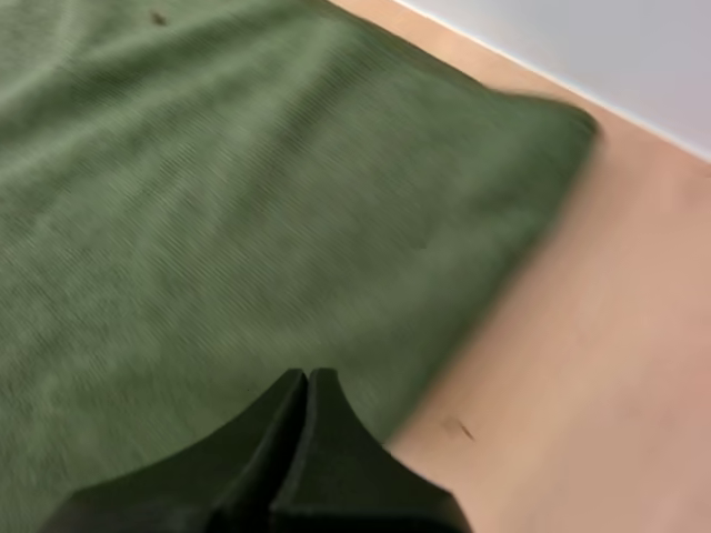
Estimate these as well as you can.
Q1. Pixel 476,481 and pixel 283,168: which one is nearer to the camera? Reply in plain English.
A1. Pixel 476,481 is closer to the camera.

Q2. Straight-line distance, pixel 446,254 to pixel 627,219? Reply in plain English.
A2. Estimated: 7.1 centimeters.

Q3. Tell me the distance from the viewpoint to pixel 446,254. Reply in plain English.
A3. 18.0 centimeters.

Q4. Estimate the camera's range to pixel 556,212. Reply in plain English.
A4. The camera is 17.3 centimeters from pixel 556,212.

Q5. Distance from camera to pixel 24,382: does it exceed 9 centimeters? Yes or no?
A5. yes

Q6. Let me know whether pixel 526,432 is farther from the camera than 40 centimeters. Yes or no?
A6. no

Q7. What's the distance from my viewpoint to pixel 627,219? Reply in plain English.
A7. Pixel 627,219 sits about 16.7 centimeters away.

